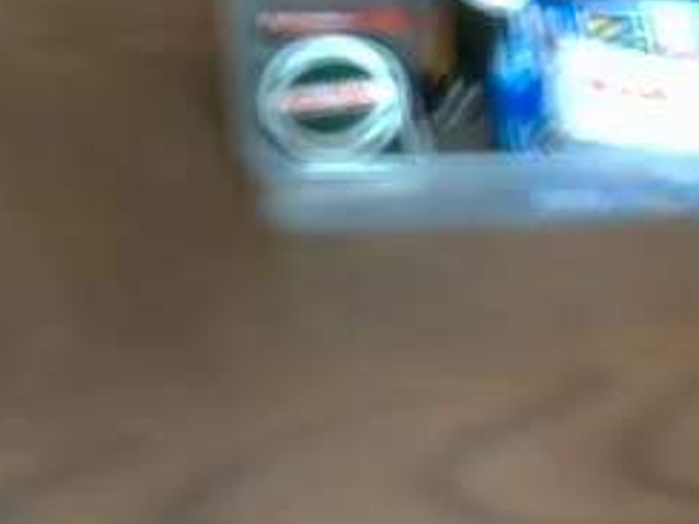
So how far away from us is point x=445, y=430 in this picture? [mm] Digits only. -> 424
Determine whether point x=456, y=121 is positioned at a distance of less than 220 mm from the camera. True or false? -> false
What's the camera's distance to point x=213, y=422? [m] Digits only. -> 0.412
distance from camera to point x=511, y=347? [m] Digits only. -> 0.440
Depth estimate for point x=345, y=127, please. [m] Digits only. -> 0.392
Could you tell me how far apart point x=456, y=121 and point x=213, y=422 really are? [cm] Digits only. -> 18.8
